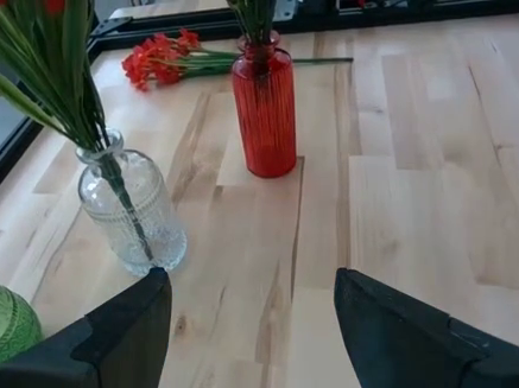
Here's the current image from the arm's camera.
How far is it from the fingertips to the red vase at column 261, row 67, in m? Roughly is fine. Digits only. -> 0.25
